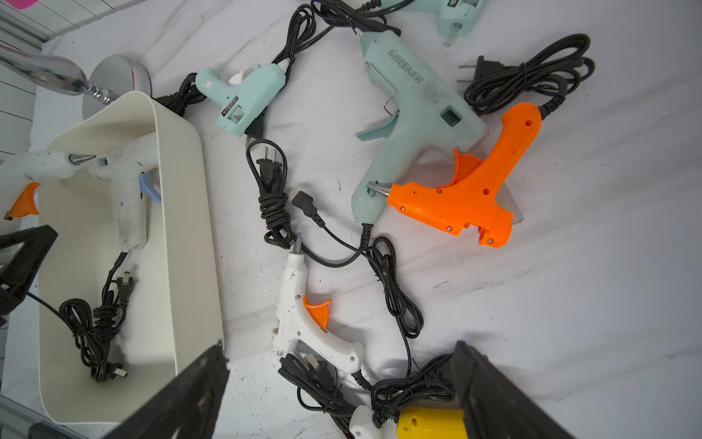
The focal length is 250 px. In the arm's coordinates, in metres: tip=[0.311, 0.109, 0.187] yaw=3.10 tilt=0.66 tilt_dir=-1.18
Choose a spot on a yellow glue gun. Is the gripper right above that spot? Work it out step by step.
Yellow glue gun: at (429, 421)
Where the gripper would land: (393, 296)
Offset right in the picture ≈ 0.031 m
Offset up in the picture ≈ -0.098 m
Picture right, in the arm's axes = (cos(yaw), sin(yaw)) = (cos(3.10), sin(3.10)) = (-0.999, 0.042)
Picture up, in the arm's axes = (-sin(yaw), cos(yaw)) = (-0.042, -0.999)
Move = offset right * picture right + offset up * picture up = 0.031 * (-0.999, 0.042) + (-0.098) * (-0.042, -0.999) = (-0.027, 0.099) m
Goal = tip + move = (0.311, 0.109) + (-0.027, 0.099) = (0.284, 0.208) m
Distance to move = sqrt((-0.027)^2 + 0.099^2) = 0.103 m
Lined up (within 0.02 m)? 0.103 >= 0.02, so no
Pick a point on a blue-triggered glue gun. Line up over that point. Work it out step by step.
Blue-triggered glue gun: at (129, 198)
Where the gripper would land: (393, 296)
Offset right in the picture ≈ -0.375 m
Offset up in the picture ≈ 0.112 m
Picture right, in the arm's axes = (cos(yaw), sin(yaw)) = (cos(3.10), sin(3.10)) = (-0.999, 0.042)
Picture up, in the arm's axes = (-sin(yaw), cos(yaw)) = (-0.042, -0.999)
Move = offset right * picture right + offset up * picture up = -0.375 * (-0.999, 0.042) + 0.112 * (-0.042, -0.999) = (0.370, -0.128) m
Goal = tip + move = (0.311, 0.109) + (0.370, -0.128) = (0.681, -0.019) m
Distance to move = sqrt(0.370^2 + (-0.128)^2) = 0.392 m
Lined up before moving (within 0.02 m)? 0.392 >= 0.02, so no
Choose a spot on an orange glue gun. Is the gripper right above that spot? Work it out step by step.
Orange glue gun: at (467, 198)
Where the gripper would land: (393, 296)
Offset right in the picture ≈ 0.067 m
Offset up in the picture ≈ 0.083 m
Picture right, in the arm's axes = (cos(yaw), sin(yaw)) = (cos(3.10), sin(3.10)) = (-0.999, 0.042)
Picture up, in the arm's axes = (-sin(yaw), cos(yaw)) = (-0.042, -0.999)
Move = offset right * picture right + offset up * picture up = 0.067 * (-0.999, 0.042) + 0.083 * (-0.042, -0.999) = (-0.070, -0.080) m
Goal = tip + move = (0.311, 0.109) + (-0.070, -0.080) = (0.241, 0.029) m
Distance to move = sqrt((-0.070)^2 + (-0.080)^2) = 0.106 m
Lined up (within 0.02 m)? 0.106 >= 0.02, so no
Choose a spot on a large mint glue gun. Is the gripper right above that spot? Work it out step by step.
Large mint glue gun: at (414, 113)
Where the gripper would land: (393, 296)
Offset right in the picture ≈ 0.026 m
Offset up in the picture ≈ 0.161 m
Picture right, in the arm's axes = (cos(yaw), sin(yaw)) = (cos(3.10), sin(3.10)) = (-0.999, 0.042)
Picture up, in the arm's axes = (-sin(yaw), cos(yaw)) = (-0.042, -0.999)
Move = offset right * picture right + offset up * picture up = 0.026 * (-0.999, 0.042) + 0.161 * (-0.042, -0.999) = (-0.033, -0.160) m
Goal = tip + move = (0.311, 0.109) + (-0.033, -0.160) = (0.278, -0.051) m
Distance to move = sqrt((-0.033)^2 + (-0.160)^2) = 0.163 m
Lined up (within 0.02 m)? 0.163 >= 0.02, so no
